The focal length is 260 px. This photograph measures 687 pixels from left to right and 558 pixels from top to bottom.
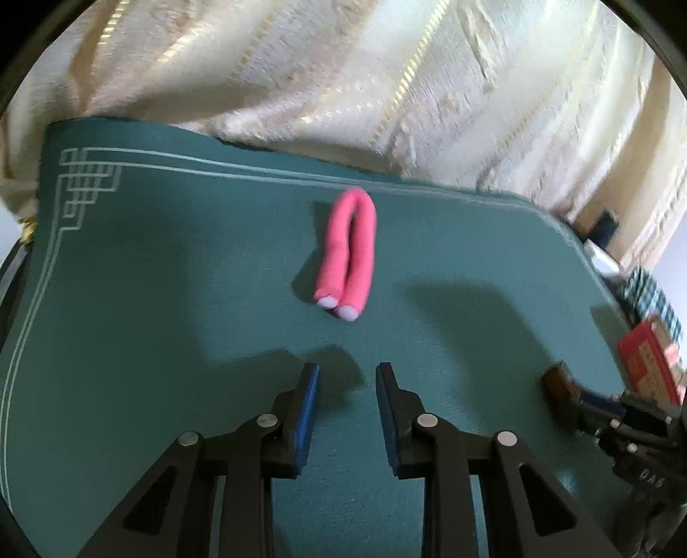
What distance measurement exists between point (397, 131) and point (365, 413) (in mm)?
248

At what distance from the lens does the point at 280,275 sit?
172mm

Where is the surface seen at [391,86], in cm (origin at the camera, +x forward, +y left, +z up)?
(19.1, -4.3, 20.9)

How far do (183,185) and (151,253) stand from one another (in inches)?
3.36

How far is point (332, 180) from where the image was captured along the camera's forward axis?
0.273 m

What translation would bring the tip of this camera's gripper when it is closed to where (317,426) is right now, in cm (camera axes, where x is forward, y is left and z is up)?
(-1.4, 1.4, -2.6)

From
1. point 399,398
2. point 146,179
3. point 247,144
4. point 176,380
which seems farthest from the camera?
point 247,144

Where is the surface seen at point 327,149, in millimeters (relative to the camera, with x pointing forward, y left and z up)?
(252, 21, 164)

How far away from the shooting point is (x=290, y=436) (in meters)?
0.073

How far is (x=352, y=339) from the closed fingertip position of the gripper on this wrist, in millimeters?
25

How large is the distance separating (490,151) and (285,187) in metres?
0.266

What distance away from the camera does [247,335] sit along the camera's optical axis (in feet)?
0.460

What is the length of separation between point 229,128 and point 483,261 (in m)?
0.288

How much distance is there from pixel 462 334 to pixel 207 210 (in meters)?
0.227

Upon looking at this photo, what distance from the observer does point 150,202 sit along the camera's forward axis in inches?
7.18

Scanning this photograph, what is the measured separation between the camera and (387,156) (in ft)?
0.836

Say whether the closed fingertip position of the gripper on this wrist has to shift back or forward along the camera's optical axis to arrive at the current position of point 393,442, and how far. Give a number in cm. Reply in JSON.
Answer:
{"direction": "back", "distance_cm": 5.6}

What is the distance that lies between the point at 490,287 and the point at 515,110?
0.225 metres

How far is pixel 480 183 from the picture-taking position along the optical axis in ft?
1.099

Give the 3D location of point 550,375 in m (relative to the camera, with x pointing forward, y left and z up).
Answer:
(0.143, -0.146, -0.054)

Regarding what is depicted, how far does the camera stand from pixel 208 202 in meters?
0.203

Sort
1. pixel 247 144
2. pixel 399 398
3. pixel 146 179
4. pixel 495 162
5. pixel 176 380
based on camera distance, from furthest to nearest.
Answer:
1. pixel 495 162
2. pixel 247 144
3. pixel 146 179
4. pixel 176 380
5. pixel 399 398

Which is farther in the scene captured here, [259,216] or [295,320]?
[259,216]

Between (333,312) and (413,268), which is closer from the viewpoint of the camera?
(333,312)

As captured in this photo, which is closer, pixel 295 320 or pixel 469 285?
pixel 295 320

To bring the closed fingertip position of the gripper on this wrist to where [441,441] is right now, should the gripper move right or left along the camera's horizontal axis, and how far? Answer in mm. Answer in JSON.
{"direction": "right", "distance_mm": 28}

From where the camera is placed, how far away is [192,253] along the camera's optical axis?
169mm
